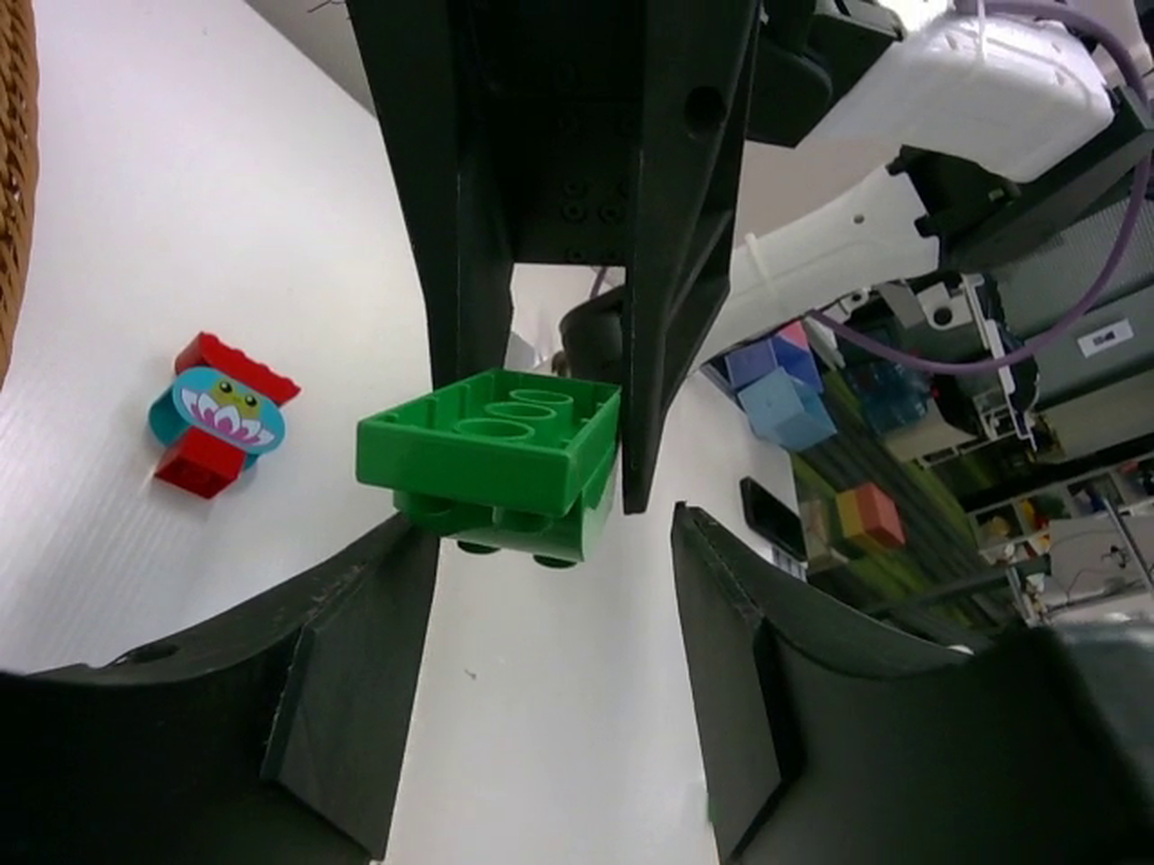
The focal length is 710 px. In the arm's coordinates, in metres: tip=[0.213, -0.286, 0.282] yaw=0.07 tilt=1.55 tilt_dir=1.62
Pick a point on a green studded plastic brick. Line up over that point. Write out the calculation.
Green studded plastic brick: at (502, 458)
Where the gripper would land: (551, 520)
Offset right in the picture ≈ -0.040 m
Offset up in the picture ≈ -0.020 m (as if seen from straight overhead; perspective puts the point's pixel above the landing spot)
Picture right, in the arm's axes = (cos(yaw), sin(yaw)) = (cos(0.07), sin(0.07)) = (0.998, 0.070)
Picture up, in the arm's axes = (-sin(yaw), cos(yaw)) = (-0.070, 0.998)
Move = offset right * picture right + offset up * picture up = -0.040 * (0.998, 0.070) + (-0.020) * (-0.070, 0.998) = (-0.039, -0.023) m
Goal = tip + move = (0.213, -0.286) + (-0.039, -0.023) = (0.174, -0.309) m
Length of the move = sqrt((-0.039)^2 + (-0.023)^2) = 0.045 m
Lined up before the move (within 0.02 m)? 0.045 >= 0.02, so no
